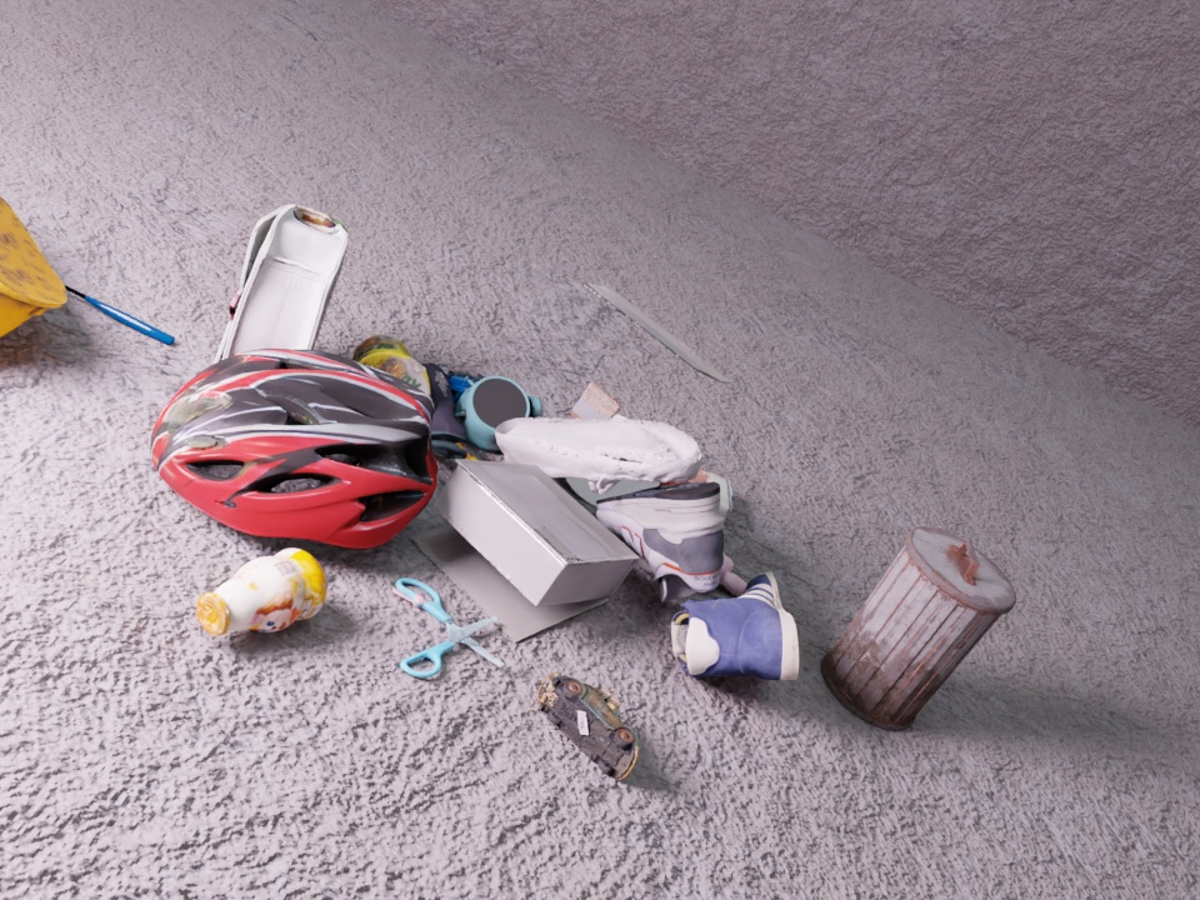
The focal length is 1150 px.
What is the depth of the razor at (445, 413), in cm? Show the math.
Opposite edges: (426, 364), (456, 458)
Physical size across the view ≈ 11.5 cm
Size in pixels = √((456 − 426)² + (458 − 364)²) = 99 px
Depth = focal length × physical size / size in pixels = 1150 × 11.5 / 99 = 133.6 cm
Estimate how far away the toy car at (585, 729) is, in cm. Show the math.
Opposite edges: (547, 676), (636, 762)
Physical size across the view ≈ 11.1 cm
Size in pixels = √((636 − 547)² + (762 − 676)²) = 124 px
Depth = focal length × physical size / size in pixels = 1150 × 11.1 / 124 = 102.9 cm
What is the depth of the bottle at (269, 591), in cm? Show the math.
Opposite edges: (196, 615), (325, 576)
Physical size across the view ≈ 11.2 cm
Size in pixels = √((325 − 196)² + (615 − 576)²) = 135 px
Depth = focal length × physical size / size in pixels = 1150 × 11.2 / 135 = 95.4 cm
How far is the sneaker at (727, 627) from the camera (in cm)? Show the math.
Opposite edges: (670, 626), (796, 626)
Physical size across the view ≈ 13.4 cm
Size in pixels = 796 − 670 = 126 px
Depth = focal length × physical size / size in pixels = 1150 × 13.4 / 126 = 122.3 cm
